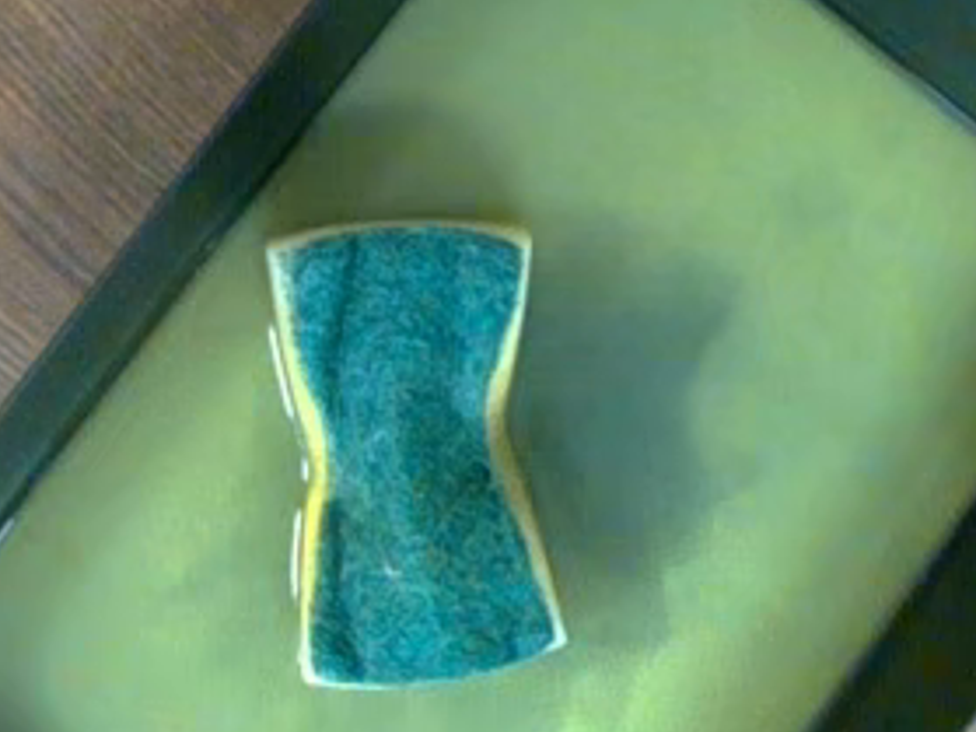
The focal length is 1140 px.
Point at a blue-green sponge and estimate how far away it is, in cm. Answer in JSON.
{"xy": [428, 586], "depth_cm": 22.3}
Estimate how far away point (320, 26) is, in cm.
22.2
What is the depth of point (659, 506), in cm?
25.7
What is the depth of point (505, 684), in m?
0.254
